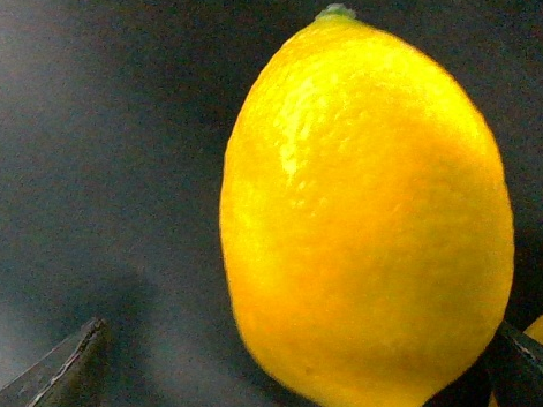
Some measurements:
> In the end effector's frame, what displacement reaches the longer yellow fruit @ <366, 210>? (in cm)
right: 1.0, up: 3.5, back: 0.9
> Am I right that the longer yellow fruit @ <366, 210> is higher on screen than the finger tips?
yes
